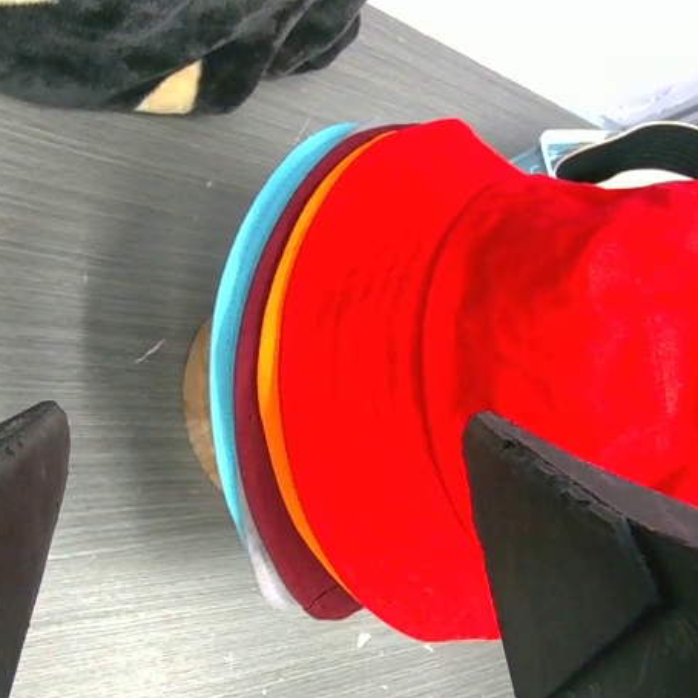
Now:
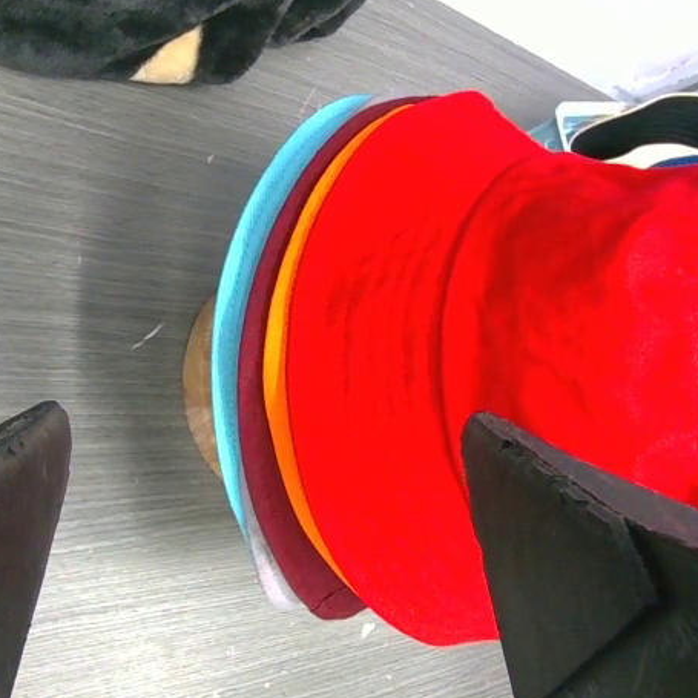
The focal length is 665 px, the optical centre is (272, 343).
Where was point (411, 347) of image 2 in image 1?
[395, 353]
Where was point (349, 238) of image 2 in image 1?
[336, 253]
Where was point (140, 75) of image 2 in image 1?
[143, 106]
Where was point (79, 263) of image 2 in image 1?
[84, 281]
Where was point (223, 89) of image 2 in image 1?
[222, 119]
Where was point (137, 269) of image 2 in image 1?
[139, 287]
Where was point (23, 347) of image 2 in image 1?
[31, 360]
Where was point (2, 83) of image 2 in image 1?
[14, 114]
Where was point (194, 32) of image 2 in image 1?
[194, 66]
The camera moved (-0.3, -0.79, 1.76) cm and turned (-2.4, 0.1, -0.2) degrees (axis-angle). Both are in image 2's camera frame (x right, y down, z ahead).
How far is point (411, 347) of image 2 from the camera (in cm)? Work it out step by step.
Match in image 1: (395, 353)
Lens distortion: small
Without the rotation = (395, 353) rotated by (2.4, -0.1, 0.2) degrees = (394, 326)
Parallax in y = 326 - 347 = -21 px
Pixels from centre = 326 - 343 = -17 px
Depth = (focal length * move down - pixels from centre * move ahead) / parallax = (665 * (-0.79) - (-17) * 1.76) / (-21) = (-525.35 - (-29.92)) / (-21) = -495.43 / (-21) = 23.6 cm
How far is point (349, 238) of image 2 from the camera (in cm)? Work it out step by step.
Match in image 1: (336, 253)
Lens distortion: small
Without the rotation = (336, 253) rotated by (2.4, -0.1, 0.2) degrees = (336, 225)
Parallax in x = 336 - 349 = -13 px
Pixels from centre = 336 - 272 = 64 px
Depth = (focal length * move right - pixels from centre * move ahead) / parallax = (665 * (-0.3) - 64 * 1.76) / (-13) = (-199.5 - 112.64) / (-13) = -312.14 / (-13) = 24.0 cm
